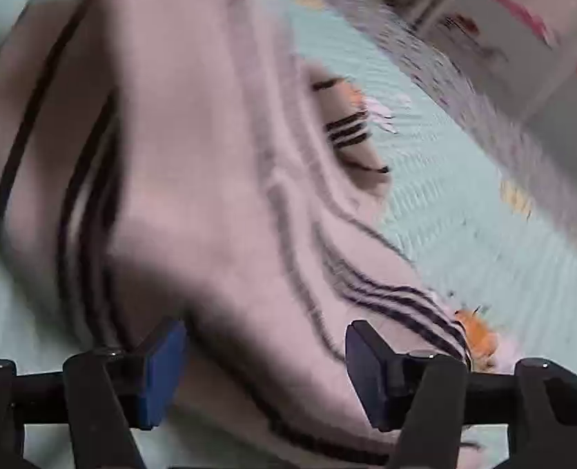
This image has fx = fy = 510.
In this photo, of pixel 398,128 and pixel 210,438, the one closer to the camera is pixel 210,438.
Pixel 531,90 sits 222.2 centimeters from the camera.
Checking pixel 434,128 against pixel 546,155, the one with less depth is pixel 434,128.
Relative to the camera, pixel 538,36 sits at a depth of 213.6 centimeters.
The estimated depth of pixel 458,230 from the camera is 55.3 centimeters.
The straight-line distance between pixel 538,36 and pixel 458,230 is 210.2 centimeters.
